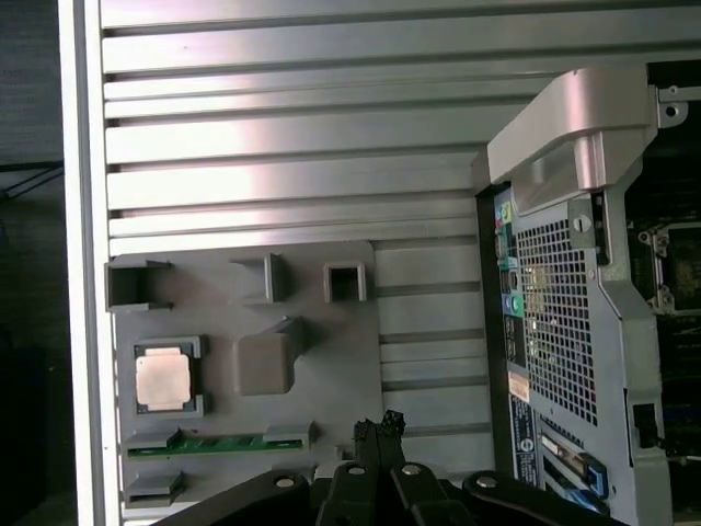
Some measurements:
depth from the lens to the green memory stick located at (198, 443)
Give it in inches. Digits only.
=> 13.7
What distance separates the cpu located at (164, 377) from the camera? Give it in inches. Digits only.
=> 13.6
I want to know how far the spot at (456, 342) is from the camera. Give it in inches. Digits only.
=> 14.4
